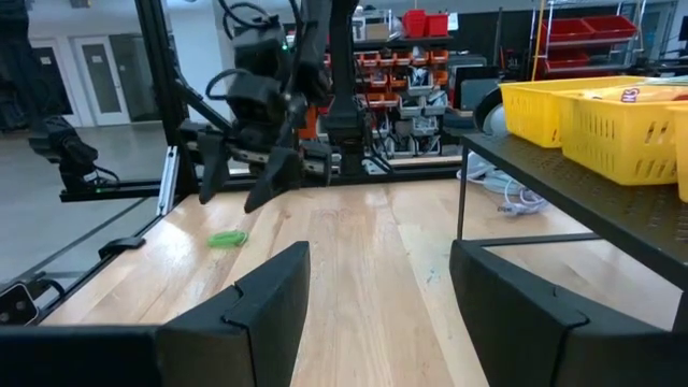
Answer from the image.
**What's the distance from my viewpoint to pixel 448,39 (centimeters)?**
I'd estimate 213.8 cm.

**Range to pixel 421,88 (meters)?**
2.210 m or so.

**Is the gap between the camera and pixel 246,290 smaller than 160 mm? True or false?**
True.

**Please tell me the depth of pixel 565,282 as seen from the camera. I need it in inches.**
It's roughly 15.3 in from the lens.

